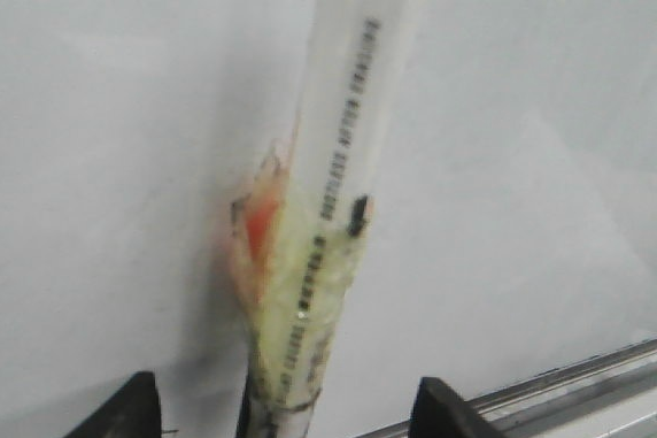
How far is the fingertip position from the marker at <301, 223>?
53 mm

